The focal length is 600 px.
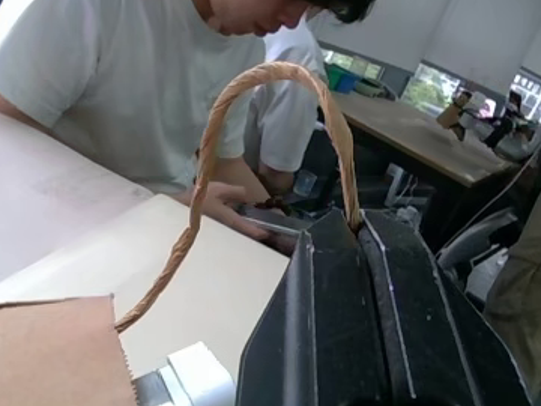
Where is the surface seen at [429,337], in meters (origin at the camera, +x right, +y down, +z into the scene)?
(0.017, 0.015, 0.064)

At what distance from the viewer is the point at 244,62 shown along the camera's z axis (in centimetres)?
89.2

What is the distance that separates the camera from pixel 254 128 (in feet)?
3.513

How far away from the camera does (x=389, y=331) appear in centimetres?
6.4

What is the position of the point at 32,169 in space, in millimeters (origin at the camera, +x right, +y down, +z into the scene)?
(-242, -35, 617)

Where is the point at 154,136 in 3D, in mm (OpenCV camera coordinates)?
(-162, -95, 845)

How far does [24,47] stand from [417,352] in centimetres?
72.9

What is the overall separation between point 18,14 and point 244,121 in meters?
0.376

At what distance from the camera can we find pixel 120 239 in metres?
0.562

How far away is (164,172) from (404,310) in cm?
84.1

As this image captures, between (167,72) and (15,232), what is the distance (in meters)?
0.373

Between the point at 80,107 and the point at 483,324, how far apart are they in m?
0.758

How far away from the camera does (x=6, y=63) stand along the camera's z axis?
694 mm

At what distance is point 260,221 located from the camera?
0.826 m

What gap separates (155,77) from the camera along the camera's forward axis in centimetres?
80.4

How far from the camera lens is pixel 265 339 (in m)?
0.068

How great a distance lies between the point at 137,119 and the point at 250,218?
0.205 meters

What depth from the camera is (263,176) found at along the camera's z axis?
3.538ft
